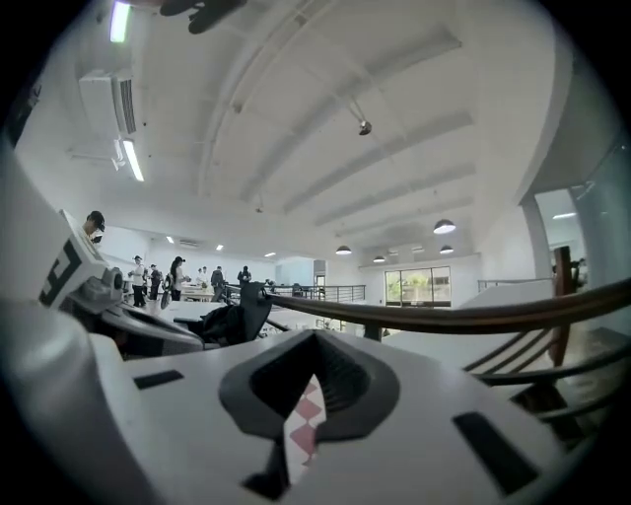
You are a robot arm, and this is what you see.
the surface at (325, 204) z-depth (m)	4.61
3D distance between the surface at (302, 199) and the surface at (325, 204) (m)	0.80
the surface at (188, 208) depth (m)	3.33
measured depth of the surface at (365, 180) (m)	3.46
